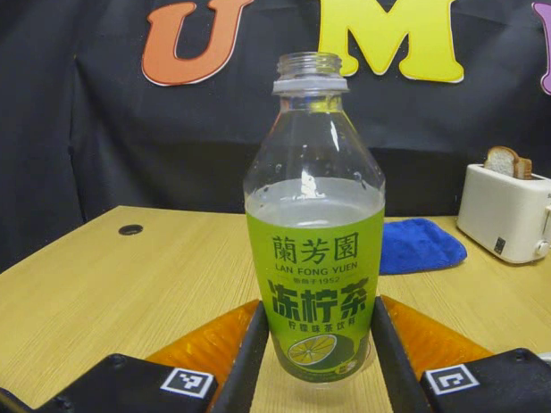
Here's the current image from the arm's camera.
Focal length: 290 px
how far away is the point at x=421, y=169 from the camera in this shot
Its depth is about 51.3 centimetres.
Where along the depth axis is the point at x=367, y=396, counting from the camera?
18.0 centimetres from the camera.
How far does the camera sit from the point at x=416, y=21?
The camera is 41.0 centimetres from the point at x=416, y=21.
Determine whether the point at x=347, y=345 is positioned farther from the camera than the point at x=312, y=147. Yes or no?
yes
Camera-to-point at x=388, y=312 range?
11.8 centimetres.
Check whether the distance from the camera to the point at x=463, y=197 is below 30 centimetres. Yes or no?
no
